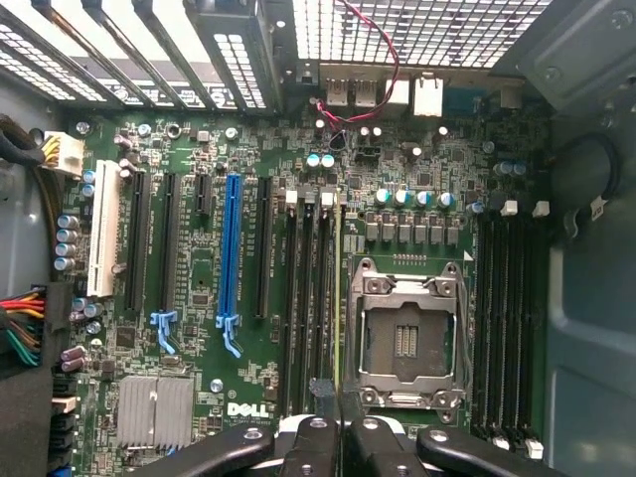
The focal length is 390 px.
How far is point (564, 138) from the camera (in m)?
0.244
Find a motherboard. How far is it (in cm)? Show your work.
Location: (248, 258)
Opposite edges: (75, 294), (541, 287)
Span in pixels = sqrt((541 - 75)^2 + (294 - 287)^2) = 466 px
True span: about 30.6 cm
Distance = focal length * true span / span in pixels = 390 * 30.6 / 466 = 25.6 cm
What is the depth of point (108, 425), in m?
0.253
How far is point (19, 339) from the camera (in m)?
0.219
